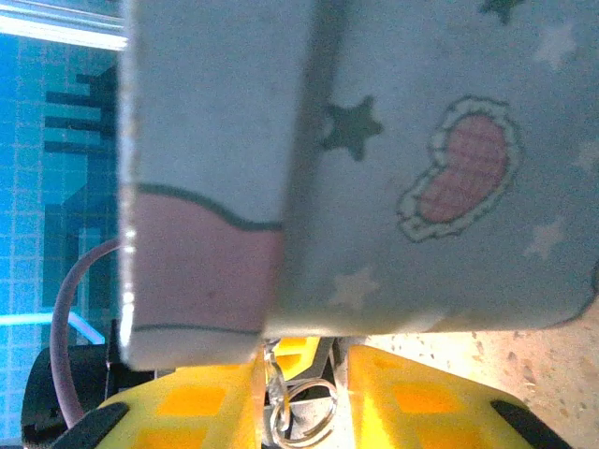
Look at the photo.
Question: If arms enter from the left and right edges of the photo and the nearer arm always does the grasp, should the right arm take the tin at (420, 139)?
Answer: yes

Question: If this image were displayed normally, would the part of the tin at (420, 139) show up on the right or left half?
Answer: right

